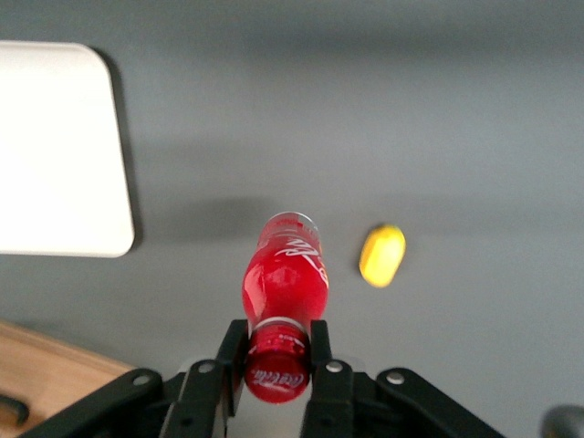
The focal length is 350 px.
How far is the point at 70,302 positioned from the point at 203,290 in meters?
0.204

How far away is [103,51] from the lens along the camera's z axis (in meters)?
0.400

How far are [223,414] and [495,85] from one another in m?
0.455

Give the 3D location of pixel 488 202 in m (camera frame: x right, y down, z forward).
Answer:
(0.255, -0.023, 0.463)

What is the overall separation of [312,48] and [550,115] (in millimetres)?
300

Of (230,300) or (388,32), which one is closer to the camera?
(388,32)

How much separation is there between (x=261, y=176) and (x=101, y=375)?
1.300ft

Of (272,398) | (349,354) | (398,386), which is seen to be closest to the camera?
(398,386)

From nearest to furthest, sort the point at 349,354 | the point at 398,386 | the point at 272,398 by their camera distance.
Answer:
the point at 398,386, the point at 272,398, the point at 349,354

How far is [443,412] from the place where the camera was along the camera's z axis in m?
0.085

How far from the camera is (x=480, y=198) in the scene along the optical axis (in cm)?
46.2

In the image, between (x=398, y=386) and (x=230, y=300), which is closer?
(x=398, y=386)

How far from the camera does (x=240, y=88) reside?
0.414 m

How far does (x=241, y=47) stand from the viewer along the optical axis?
1.307 ft

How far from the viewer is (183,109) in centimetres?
42.3

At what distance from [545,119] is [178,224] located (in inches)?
19.09

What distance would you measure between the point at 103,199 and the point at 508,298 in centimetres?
59.1

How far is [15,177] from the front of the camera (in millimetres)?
453

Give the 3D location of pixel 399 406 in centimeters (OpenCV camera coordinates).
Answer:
(2.7, 5.0, 9.3)

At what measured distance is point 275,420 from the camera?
0.611 m

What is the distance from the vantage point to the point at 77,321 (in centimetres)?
53.7

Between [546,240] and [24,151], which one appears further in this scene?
[546,240]

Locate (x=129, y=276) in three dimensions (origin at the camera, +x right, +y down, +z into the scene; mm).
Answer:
(-243, 83, 508)
